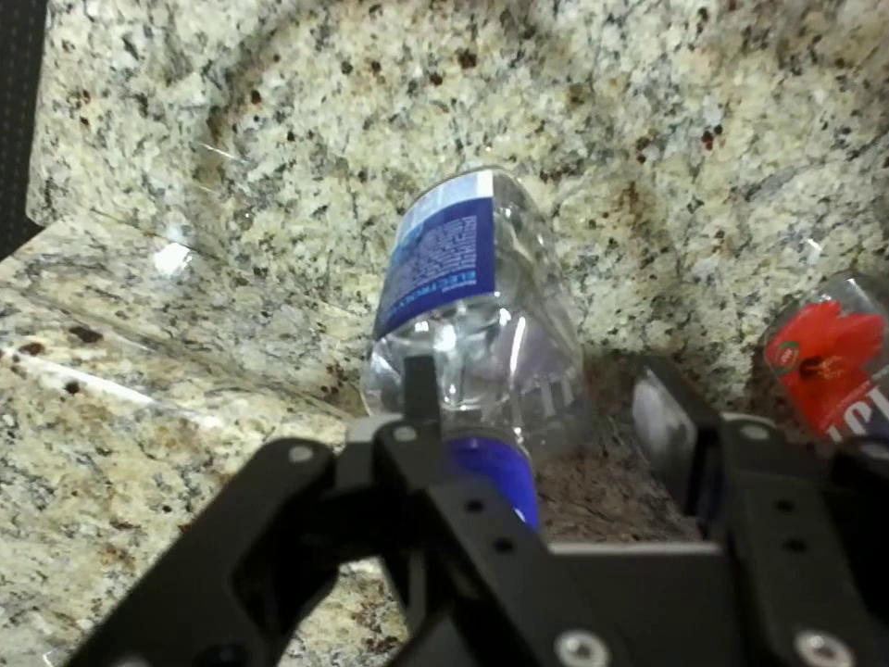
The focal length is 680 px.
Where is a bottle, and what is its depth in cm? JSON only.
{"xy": [884, 381], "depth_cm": 24.7}
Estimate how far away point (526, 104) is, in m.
0.281
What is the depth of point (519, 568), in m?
0.083
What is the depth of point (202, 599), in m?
0.085
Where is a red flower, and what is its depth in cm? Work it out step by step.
Pixel: (819, 353)
Endpoints: (790, 396), (864, 314)
Size in the image = sqrt((864 - 790)**2 + (396 - 314)**2) = 110 px
Physical size ~ 4.3 cm
Depth = focal length * physical size / size in the image = 680 * 4.3 / 110 = 26.6 cm
